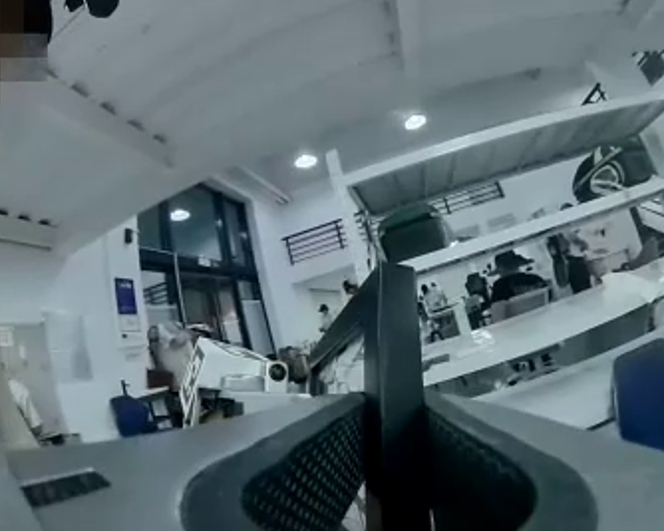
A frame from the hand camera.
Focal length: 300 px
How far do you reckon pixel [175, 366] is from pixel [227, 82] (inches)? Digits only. 144.7
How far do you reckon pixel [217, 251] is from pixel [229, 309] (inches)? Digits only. 50.7
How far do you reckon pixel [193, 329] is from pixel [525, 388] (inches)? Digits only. 181.4
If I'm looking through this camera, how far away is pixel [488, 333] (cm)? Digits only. 135.3
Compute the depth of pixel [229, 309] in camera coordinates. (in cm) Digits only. 631.8
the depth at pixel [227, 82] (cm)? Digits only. 186.6
